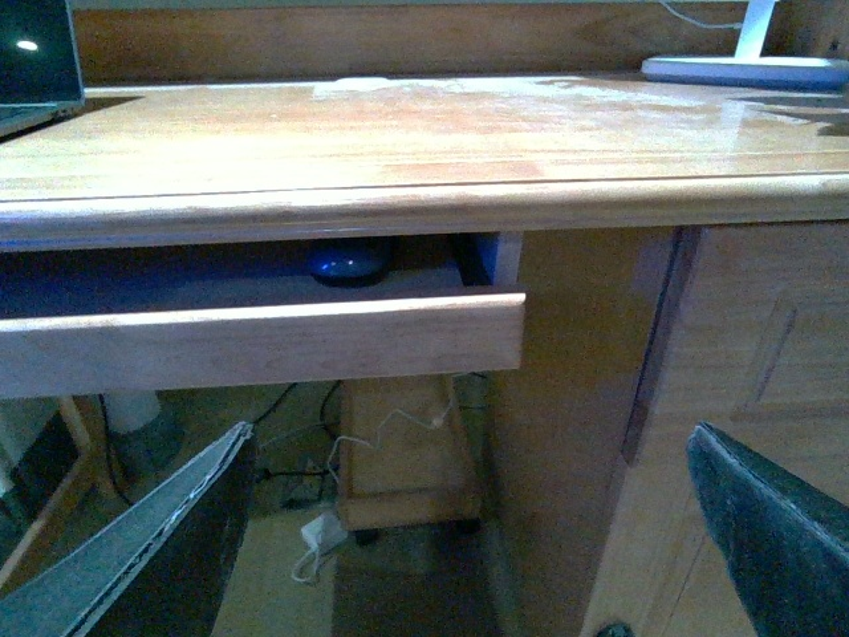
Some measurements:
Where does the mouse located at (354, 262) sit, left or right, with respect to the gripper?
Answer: left
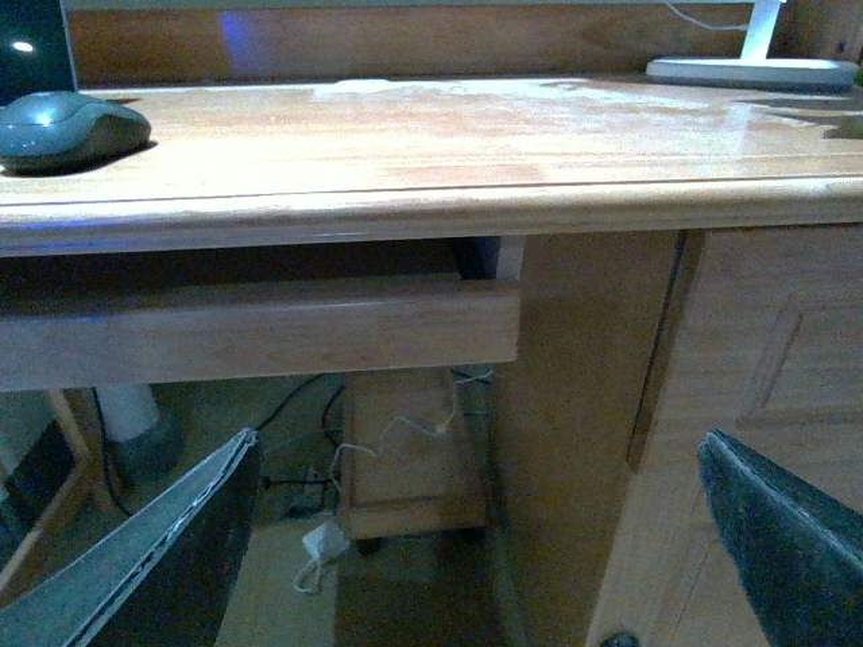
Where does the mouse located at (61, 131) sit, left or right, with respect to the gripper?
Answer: left
